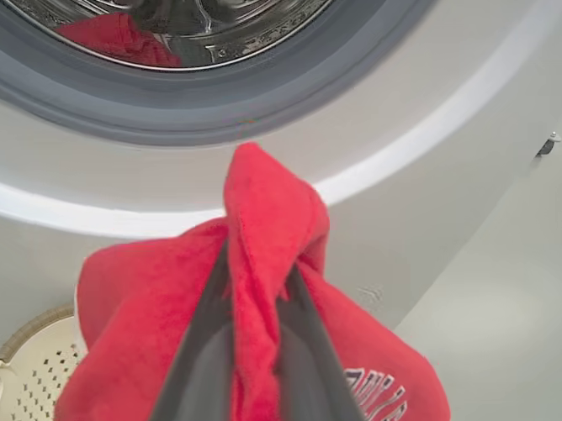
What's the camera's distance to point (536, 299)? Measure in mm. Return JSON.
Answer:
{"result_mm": 639}
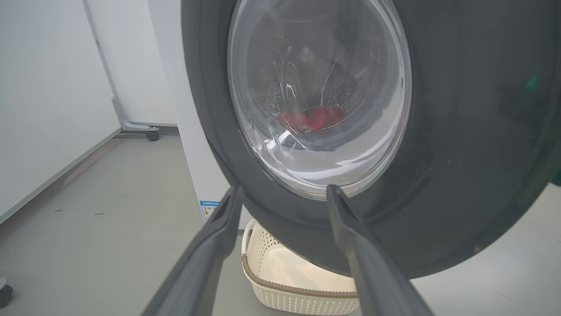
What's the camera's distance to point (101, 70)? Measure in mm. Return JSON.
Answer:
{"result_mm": 886}
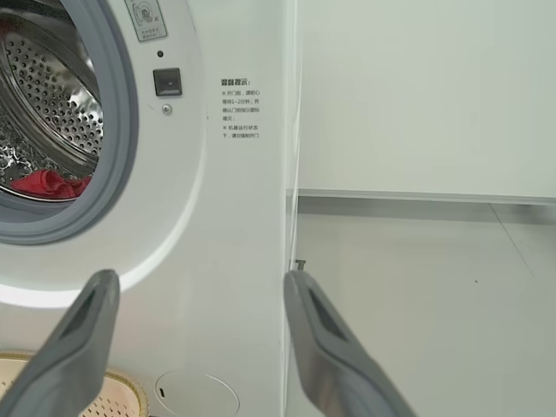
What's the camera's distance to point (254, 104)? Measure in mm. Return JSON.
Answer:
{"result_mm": 306}
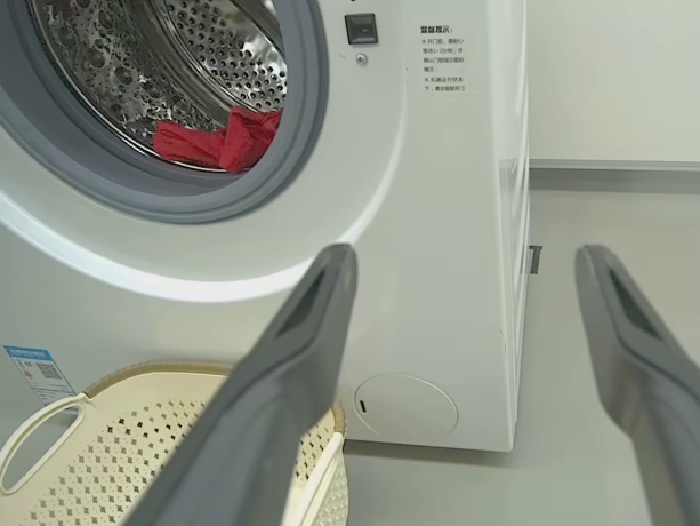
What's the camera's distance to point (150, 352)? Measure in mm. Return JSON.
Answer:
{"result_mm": 606}
